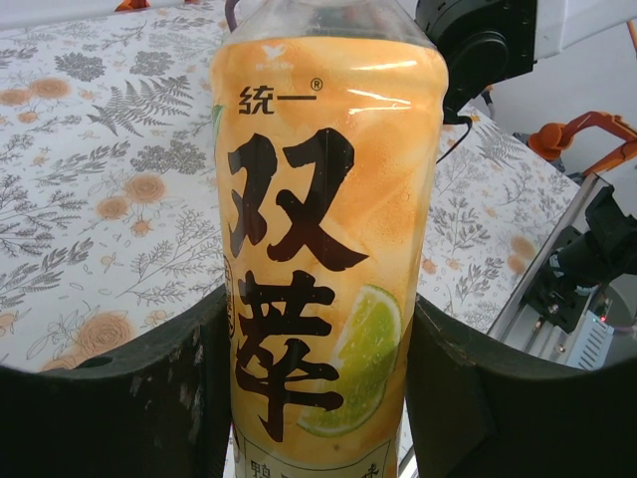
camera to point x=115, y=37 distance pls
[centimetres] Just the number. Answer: 56.9
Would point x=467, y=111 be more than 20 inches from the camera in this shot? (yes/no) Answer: yes
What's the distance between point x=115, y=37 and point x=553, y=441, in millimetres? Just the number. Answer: 693
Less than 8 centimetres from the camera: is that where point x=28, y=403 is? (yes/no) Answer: yes
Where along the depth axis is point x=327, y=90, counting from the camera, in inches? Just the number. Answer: 3.0
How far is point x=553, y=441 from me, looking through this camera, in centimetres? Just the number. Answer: 4.9
